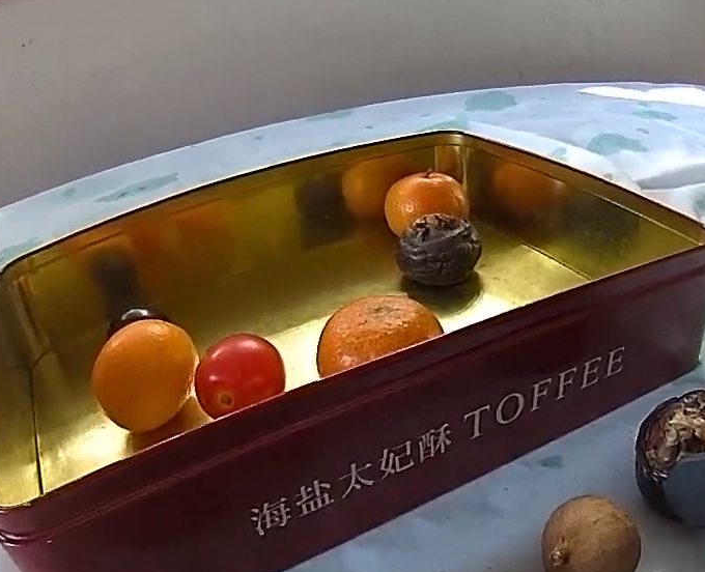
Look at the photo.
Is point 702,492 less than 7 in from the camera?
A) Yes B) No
A
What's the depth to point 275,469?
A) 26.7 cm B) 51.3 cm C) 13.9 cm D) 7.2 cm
C
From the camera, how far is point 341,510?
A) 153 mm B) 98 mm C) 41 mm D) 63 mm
A
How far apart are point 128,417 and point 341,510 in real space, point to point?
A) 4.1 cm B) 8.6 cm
B
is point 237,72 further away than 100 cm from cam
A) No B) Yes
A
